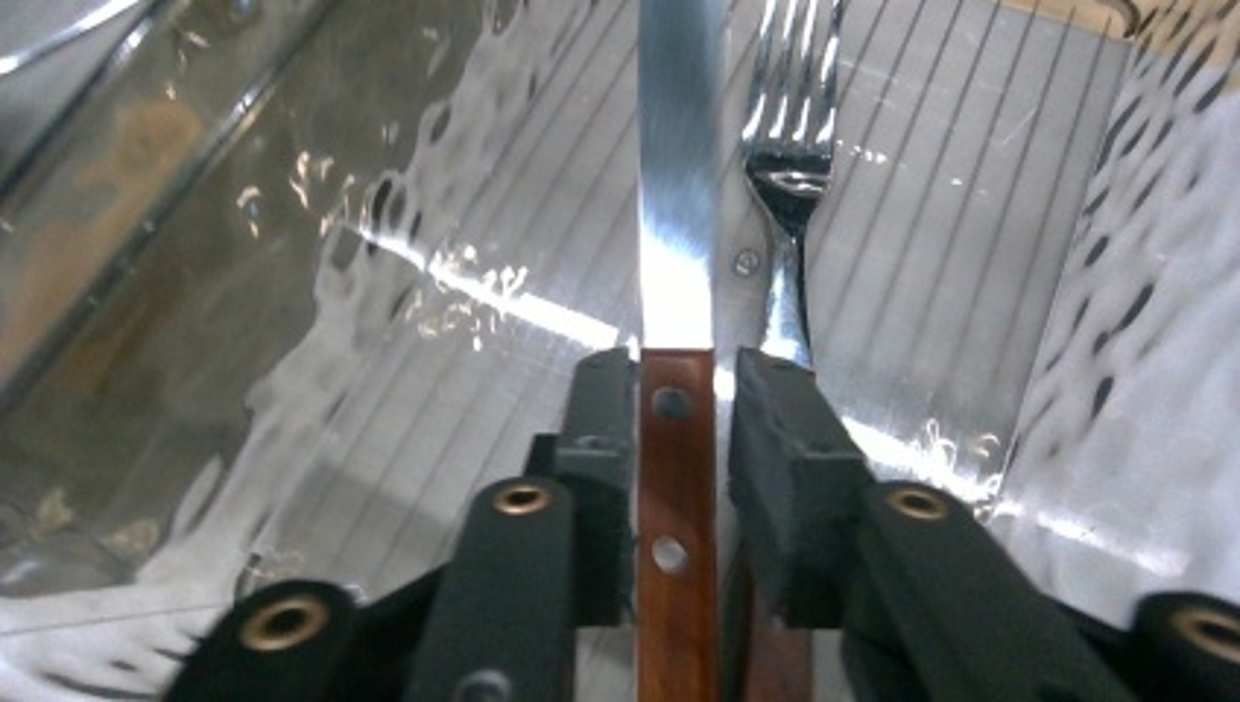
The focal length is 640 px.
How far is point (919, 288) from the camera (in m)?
0.162
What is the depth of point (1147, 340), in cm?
11.8
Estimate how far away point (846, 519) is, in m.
0.071
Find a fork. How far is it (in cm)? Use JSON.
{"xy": [791, 109], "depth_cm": 17.8}
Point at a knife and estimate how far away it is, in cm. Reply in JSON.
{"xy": [685, 45], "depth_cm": 10.5}
